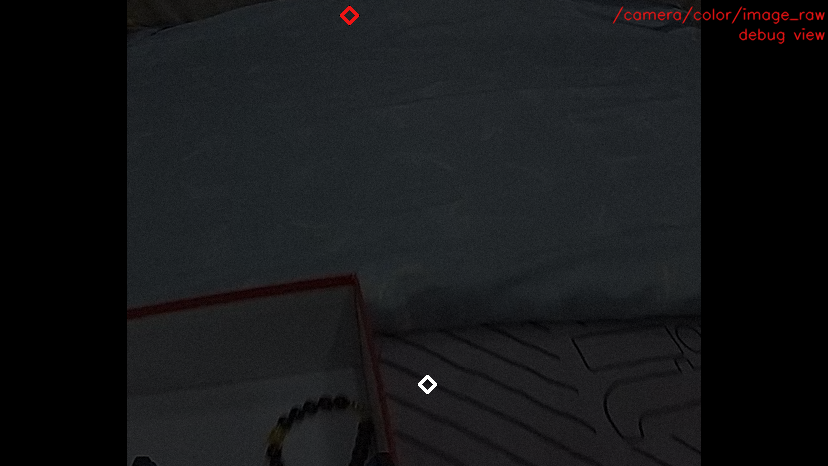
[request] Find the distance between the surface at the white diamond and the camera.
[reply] 11.1 in.
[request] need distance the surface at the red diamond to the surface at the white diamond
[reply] 28.0 in.
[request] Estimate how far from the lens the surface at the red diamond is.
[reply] 32.7 in.
